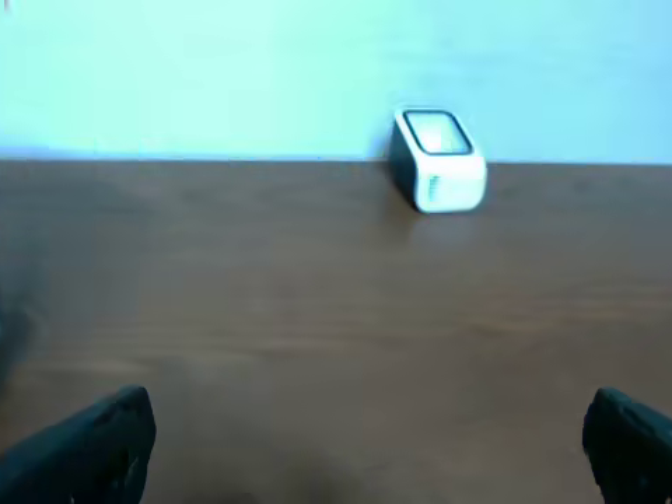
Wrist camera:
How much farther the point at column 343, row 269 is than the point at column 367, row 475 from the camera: 6.5 inches.
